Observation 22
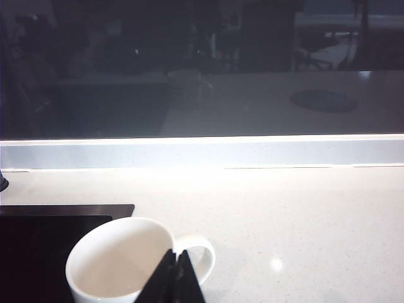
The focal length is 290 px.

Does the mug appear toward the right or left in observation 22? left
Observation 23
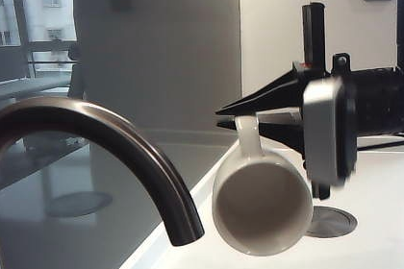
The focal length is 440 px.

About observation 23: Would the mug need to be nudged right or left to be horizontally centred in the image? left
